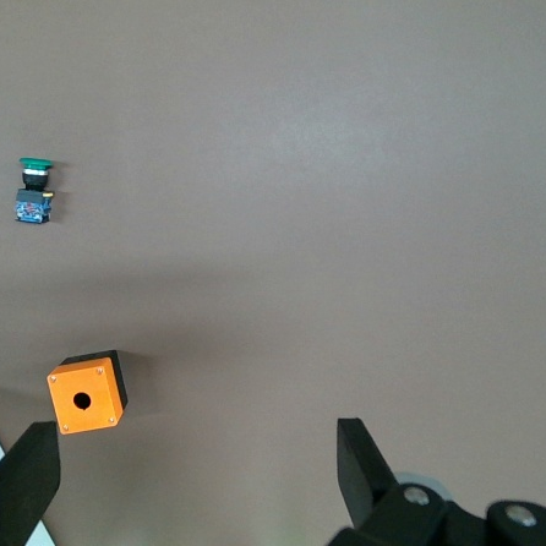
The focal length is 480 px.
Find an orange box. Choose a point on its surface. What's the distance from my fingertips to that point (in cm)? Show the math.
Where the fingertips would meet: at (198, 426), depth ≈ 16.4 cm
Orange box: at (86, 383), depth ≈ 57.2 cm
Forward = object depth - fingertip depth = 57.2 - 16.4 = 40.8 cm
Right of the fingertips ≈ -16.2 cm
Down from the fingertips ≈ 9.7 cm
Distance = √(forward² + right² + down²) = √(40.8² + (-16.2)² + 9.7²) = 45.0 cm
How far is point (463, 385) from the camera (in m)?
0.63
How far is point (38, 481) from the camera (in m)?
0.14
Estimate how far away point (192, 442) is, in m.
0.65
